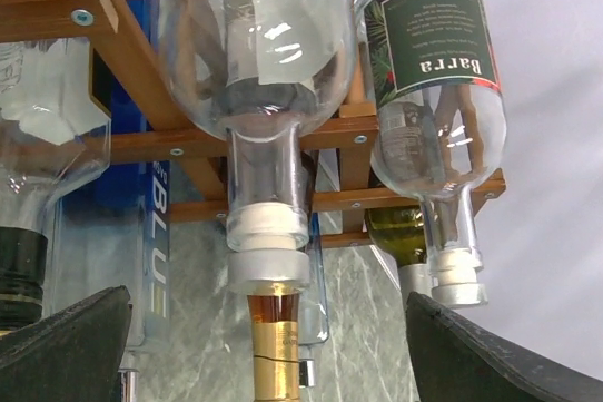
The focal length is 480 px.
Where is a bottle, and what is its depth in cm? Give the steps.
Location: (433, 79)
Edge pixels: (378, 144), (505, 132)
Apparent size = √((505 − 378)² + (144 − 132)²) = 128 px
Actual size ≈ 8.0 cm
Distance from the camera = focal length × actual size / apparent size = 480 × 8.0 / 128 = 30.0 cm
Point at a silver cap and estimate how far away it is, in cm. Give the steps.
Location: (268, 272)
Edge pixels: (228, 271), (308, 271)
Apparent size = 308 − 228 = 80 px
Actual size ≈ 3.1 cm
Distance from the camera = focal length × actual size / apparent size = 480 × 3.1 / 80 = 18.6 cm
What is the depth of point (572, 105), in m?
0.476
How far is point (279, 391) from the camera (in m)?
0.284
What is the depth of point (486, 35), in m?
0.313
